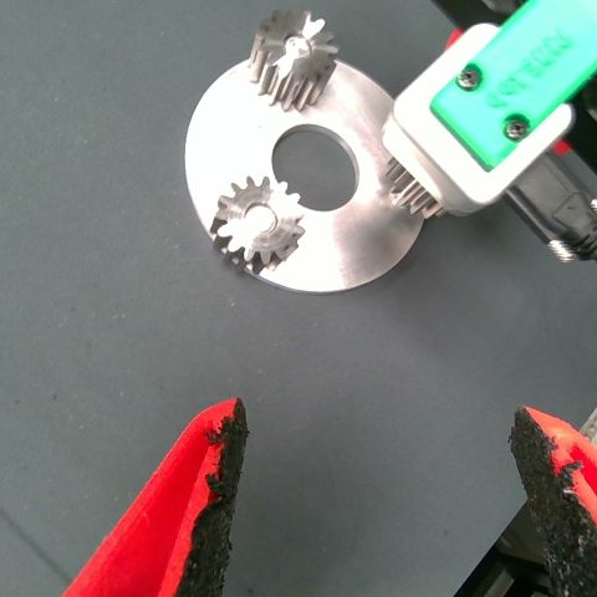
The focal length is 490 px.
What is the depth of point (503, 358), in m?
0.292
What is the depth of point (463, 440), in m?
0.274
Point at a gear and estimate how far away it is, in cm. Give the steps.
Position in the image: (292, 56)
Edge pixels: (255, 39), (329, 78)
Apparent size = sqrt((329 - 255)^2 + (78 - 39)^2) = 84 px
Actual size: about 4.2 cm
Distance from the camera = focal length * actual size / apparent size = 490 * 4.2 / 84 = 24.5 cm
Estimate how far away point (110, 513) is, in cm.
21.2
